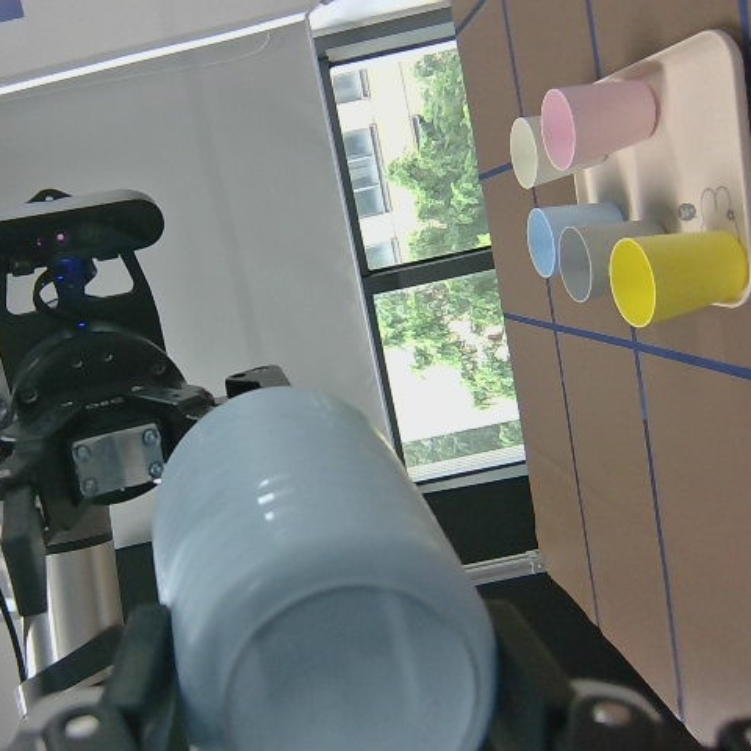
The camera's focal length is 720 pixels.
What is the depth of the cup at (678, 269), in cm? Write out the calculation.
True size: about 6.7 cm
Edge pixels: (675, 233), (683, 314)
Apparent size = sqrt((683 - 675)^2 + (314 - 233)^2) = 81 px
Distance = focal length * true size / apparent size = 720 * 6.7 / 81 = 59.6 cm
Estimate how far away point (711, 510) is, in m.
0.73
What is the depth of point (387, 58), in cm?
243.9
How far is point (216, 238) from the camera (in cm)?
232.4
